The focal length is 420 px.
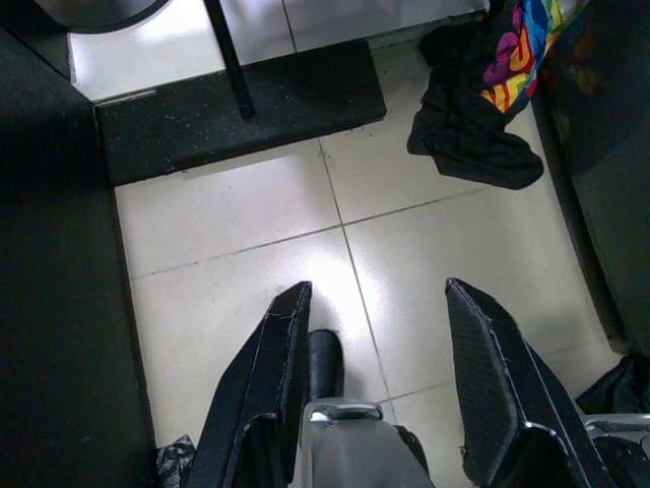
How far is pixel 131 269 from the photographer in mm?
677

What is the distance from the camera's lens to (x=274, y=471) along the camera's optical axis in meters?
0.071

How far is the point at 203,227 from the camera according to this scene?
0.689m

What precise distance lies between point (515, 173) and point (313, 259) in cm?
37.0

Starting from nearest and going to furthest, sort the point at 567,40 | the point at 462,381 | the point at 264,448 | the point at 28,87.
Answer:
the point at 264,448, the point at 462,381, the point at 28,87, the point at 567,40

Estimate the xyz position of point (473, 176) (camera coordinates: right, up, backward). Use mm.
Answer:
(240, 113, -705)

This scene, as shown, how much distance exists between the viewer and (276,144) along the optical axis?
0.701 meters

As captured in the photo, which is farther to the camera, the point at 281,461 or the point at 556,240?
the point at 556,240

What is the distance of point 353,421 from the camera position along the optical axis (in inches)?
12.72

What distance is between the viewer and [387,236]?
694 mm

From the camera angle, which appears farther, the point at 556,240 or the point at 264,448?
the point at 556,240

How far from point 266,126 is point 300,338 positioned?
0.639 metres

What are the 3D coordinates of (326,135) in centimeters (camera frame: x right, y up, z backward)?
(-1.1, 18.5, -71.4)

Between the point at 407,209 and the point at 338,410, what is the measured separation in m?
0.429

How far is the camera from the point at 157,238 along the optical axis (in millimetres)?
685

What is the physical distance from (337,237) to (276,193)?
0.127m

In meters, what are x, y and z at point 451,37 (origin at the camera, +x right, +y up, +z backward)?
(0.204, 0.354, -0.710)

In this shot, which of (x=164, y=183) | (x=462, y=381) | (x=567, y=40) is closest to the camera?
(x=462, y=381)

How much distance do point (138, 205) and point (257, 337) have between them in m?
0.687

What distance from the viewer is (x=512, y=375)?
0.243 feet

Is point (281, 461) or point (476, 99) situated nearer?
point (281, 461)

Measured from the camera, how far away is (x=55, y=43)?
63.0cm

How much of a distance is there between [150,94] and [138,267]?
297 millimetres
